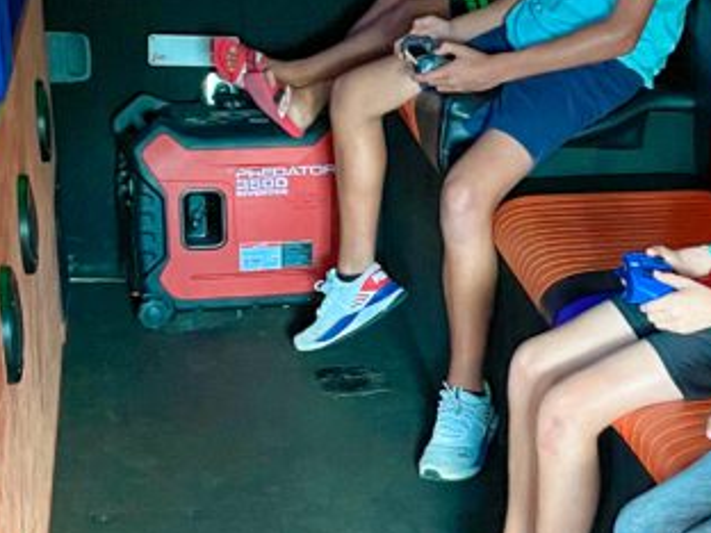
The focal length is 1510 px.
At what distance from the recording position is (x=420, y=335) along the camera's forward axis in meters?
4.36

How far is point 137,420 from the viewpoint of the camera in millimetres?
3982

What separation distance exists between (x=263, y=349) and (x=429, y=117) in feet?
2.93

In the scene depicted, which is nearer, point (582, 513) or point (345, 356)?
point (582, 513)

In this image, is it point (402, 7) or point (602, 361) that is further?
point (402, 7)

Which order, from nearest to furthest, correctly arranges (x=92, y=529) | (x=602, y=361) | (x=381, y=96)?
(x=602, y=361) → (x=92, y=529) → (x=381, y=96)

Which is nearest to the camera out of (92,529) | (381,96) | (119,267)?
(92,529)

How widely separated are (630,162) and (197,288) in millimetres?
1445

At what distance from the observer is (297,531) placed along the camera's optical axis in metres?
3.49

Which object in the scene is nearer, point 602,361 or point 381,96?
point 602,361

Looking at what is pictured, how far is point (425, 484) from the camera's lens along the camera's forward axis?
368cm

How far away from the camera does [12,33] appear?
337cm

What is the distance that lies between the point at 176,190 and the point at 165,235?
0.46ft

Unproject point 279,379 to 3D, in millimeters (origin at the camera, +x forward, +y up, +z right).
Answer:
(4210, -309, -208)

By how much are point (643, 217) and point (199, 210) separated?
1.53m

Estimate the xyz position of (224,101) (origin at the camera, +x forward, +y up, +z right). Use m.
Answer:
(4.76, 0.52, -0.41)

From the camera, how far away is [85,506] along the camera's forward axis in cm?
359

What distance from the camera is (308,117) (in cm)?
451

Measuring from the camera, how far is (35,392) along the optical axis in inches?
130

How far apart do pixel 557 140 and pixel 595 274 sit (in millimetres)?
579

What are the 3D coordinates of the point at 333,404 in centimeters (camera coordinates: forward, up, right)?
(407, -37, -6)

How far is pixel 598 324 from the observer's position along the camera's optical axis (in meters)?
2.93

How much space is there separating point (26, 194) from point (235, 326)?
1300 millimetres
